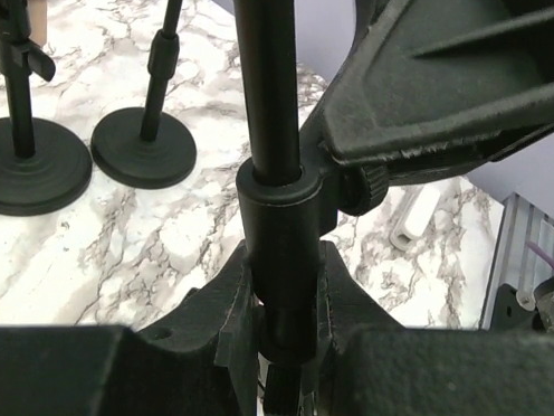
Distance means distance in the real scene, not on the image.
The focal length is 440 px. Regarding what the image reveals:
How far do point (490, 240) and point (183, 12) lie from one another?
1.911 feet

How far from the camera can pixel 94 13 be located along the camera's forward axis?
609 millimetres

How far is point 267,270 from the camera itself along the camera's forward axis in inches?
4.10

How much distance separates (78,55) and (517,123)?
1.851 ft

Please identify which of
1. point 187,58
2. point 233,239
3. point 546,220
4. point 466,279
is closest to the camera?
point 233,239

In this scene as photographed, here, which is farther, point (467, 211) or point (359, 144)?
point (467, 211)

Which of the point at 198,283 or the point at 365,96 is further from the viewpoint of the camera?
the point at 198,283

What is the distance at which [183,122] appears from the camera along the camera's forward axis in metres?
0.55

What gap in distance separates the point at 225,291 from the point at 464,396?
74 mm

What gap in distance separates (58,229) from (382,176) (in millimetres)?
377

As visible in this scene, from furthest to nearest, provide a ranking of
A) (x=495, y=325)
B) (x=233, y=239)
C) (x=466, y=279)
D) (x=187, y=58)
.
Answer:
(x=187, y=58), (x=466, y=279), (x=495, y=325), (x=233, y=239)

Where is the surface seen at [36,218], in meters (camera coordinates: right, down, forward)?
(-0.217, 0.009, 0.411)

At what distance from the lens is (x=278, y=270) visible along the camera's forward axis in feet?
0.34

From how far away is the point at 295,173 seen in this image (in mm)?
93

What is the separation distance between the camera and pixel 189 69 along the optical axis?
23.94 inches

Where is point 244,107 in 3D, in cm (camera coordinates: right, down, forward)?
(-4.4, -13.7, 60.2)

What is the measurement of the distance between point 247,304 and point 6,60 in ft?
1.08

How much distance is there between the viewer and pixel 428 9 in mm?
114

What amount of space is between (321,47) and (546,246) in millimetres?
483

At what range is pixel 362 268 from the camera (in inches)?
19.92

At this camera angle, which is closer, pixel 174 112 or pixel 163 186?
pixel 163 186

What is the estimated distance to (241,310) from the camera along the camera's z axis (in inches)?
3.55

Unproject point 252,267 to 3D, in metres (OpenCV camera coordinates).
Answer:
(-0.006, 0.015, 0.109)
